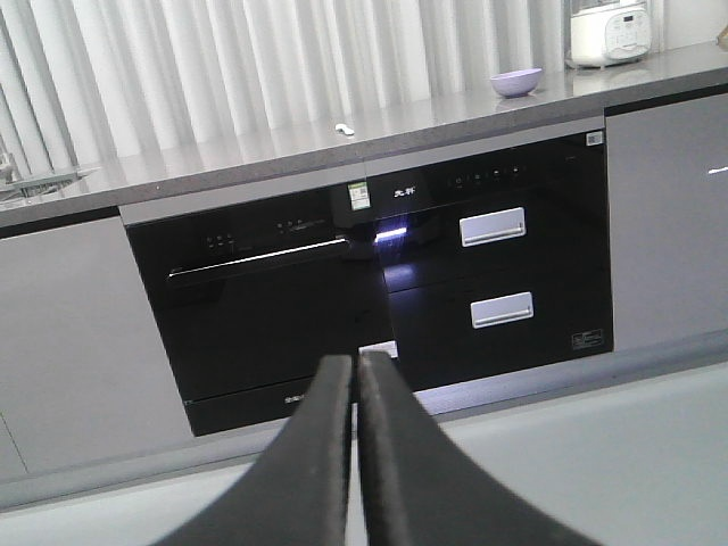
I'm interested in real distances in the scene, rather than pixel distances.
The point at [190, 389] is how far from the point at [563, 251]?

105.4 cm

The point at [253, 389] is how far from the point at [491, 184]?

83.3 cm

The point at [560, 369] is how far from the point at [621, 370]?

18.4 cm

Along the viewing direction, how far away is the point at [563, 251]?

149.2 cm

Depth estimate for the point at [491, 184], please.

141.4 cm

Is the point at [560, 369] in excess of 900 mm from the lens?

Yes

